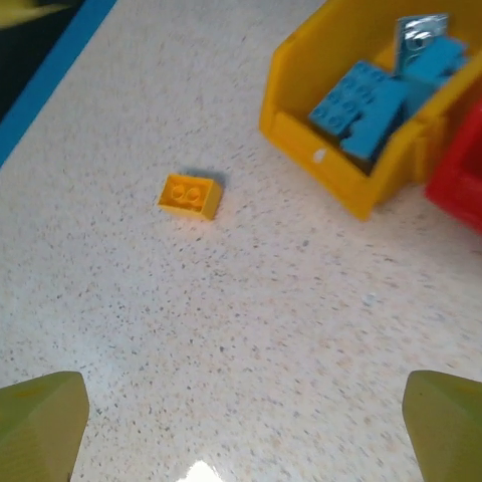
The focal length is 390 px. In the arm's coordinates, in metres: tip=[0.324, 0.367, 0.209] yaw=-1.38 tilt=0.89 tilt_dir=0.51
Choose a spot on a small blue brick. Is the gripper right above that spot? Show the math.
Small blue brick: at (340, 105)
Where the gripper would land: (347, 395)
Offset right in the image ≈ 0.020 m
Offset up in the image ≈ 0.211 m
Image right, in the arm's axes = (cos(yaw), sin(yaw)) = (cos(-1.38), sin(-1.38)) = (0.190, -0.982)
Image up, in the arm's axes = (-sin(yaw), cos(yaw)) = (0.982, 0.190)
Move = offset right × image right + offset up × image up = 0.020 × (0.190, -0.982) + 0.211 × (0.982, 0.190) = (0.211, 0.020) m
Goal = tip + move = (0.324, 0.367) + (0.211, 0.020) = (0.535, 0.387) m
Length of the move = √(0.211² + 0.020²) = 0.212 m
Lined up (within 0.02 m)? 0.212 ≥ 0.02, so no
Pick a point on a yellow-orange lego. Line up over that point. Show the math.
Yellow-orange lego: at (189, 196)
Where the gripper would land: (347, 395)
Offset right in the image ≈ -0.114 m
Offset up in the image ≈ 0.160 m
Image right, in the arm's axes = (cos(yaw), sin(yaw)) = (cos(-1.38), sin(-1.38)) = (0.190, -0.982)
Image up, in the arm's axes = (-sin(yaw), cos(yaw)) = (0.982, 0.190)
Move = offset right × image right + offset up × image up = -0.114 × (0.190, -0.982) + 0.160 × (0.982, 0.190) = (0.135, 0.142) m
Goal = tip + move = (0.324, 0.367) + (0.135, 0.142) = (0.459, 0.509) m
Length of the move = √(0.135² + 0.142²) = 0.196 m
Lined up before moving (within 0.02 m)? 0.196 ≥ 0.02, so no
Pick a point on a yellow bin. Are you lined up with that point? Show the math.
Yellow bin: at (347, 32)
Where the gripper would land: (347, 395)
Offset right in the image ≈ 0.034 m
Offset up in the image ≈ 0.254 m
Image right, in the arm's axes = (cos(yaw), sin(yaw)) = (cos(-1.38), sin(-1.38)) = (0.190, -0.982)
Image up, in the arm's axes = (-sin(yaw), cos(yaw)) = (0.982, 0.190)
Move = offset right × image right + offset up × image up = 0.034 × (0.190, -0.982) + 0.254 × (0.982, 0.190) = (0.256, 0.015) m
Goal = tip + move = (0.324, 0.367) + (0.256, 0.015) = (0.580, 0.382) m
Length of the move = √(0.256² + 0.015²) = 0.256 m
Lined up (within 0.02 m)? 0.256 ≥ 0.02, so no
